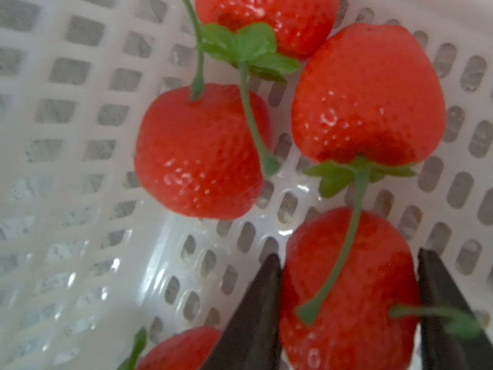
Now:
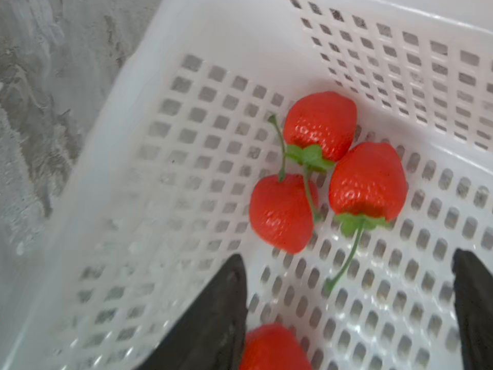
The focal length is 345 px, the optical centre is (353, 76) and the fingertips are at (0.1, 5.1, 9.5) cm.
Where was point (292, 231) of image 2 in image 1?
[224, 189]
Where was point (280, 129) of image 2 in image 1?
out of view
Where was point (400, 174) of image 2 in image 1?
[430, 85]
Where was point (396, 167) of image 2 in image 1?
[421, 71]
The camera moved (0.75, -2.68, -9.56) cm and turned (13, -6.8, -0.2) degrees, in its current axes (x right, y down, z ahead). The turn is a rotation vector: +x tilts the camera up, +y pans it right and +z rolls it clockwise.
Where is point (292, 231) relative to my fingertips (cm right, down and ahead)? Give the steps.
Same point in image 1: (224, 189)
Lens distortion: small, but non-square pixels can throw off triangulation
Depth by eye ≈ 18.5 cm
Right of the camera ≈ -3.3 cm
Down from the camera ≈ 7.7 cm
Offset = (right, down, depth) - fingertips = (-3.3, 7.7, 18.5) - (0.1, 5.1, 9.5) = (-3.4, 2.6, 9.0) cm
Between the fingers? no
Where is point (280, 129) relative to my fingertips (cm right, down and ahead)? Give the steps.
Same point in image 1: out of view, so can't triangulate
Depth by eye ≈ 21.1 cm
Right of the camera ≈ -4.5 cm
Down from the camera ≈ 3.0 cm
Offset = (right, down, depth) - fingertips = (-4.5, 3.0, 21.1) - (0.1, 5.1, 9.5) = (-4.6, -2.1, 11.6) cm
Between the fingers? no
